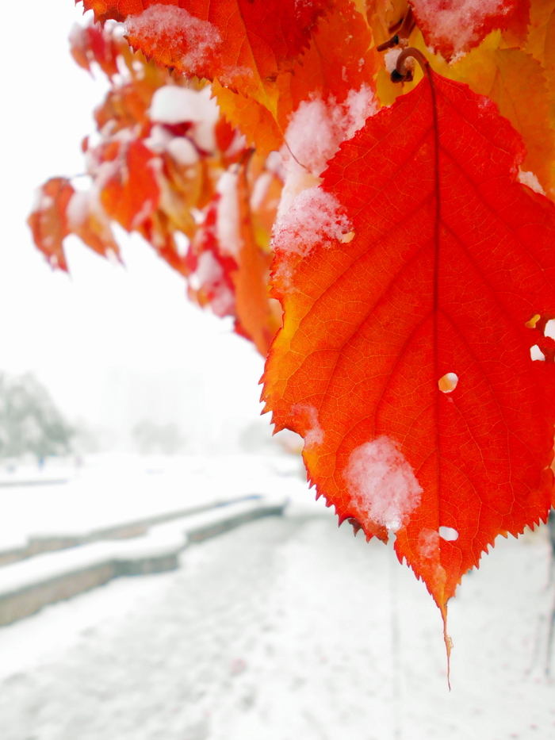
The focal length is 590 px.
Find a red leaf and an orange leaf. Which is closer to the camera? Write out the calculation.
Red leaf: at (51, 220), depth ≈ 29.9 cm
Orange leaf: at (252, 278), depth ≈ 20.9 cm
Compare the depths: 20.9 < 29.9
Closer: orange leaf
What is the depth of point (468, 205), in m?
0.102
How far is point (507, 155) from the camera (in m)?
0.101
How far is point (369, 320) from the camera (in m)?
0.102
